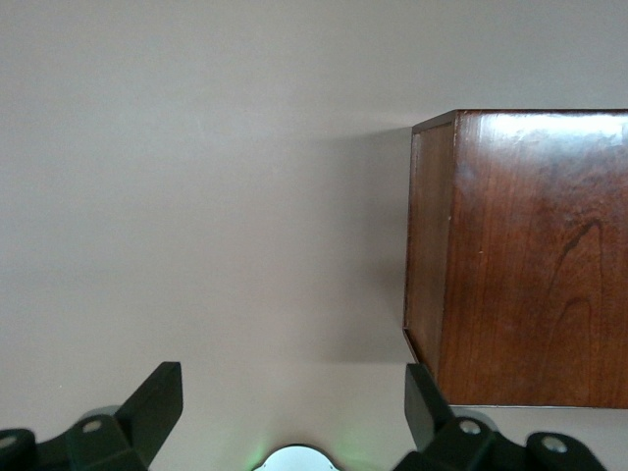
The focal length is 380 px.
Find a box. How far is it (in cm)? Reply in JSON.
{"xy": [530, 256], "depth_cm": 41.6}
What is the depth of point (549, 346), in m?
0.436
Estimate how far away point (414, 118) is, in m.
0.592
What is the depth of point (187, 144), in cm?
61.1
